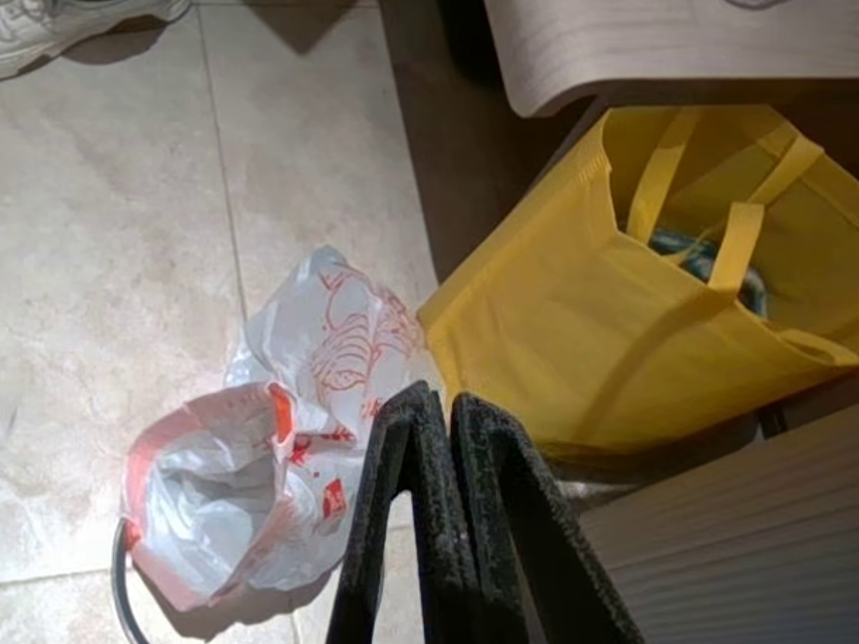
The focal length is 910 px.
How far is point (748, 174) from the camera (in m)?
0.741
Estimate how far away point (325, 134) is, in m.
0.988
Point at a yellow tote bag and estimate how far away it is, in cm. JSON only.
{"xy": [586, 336], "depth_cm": 70.6}
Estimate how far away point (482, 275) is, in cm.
79.4
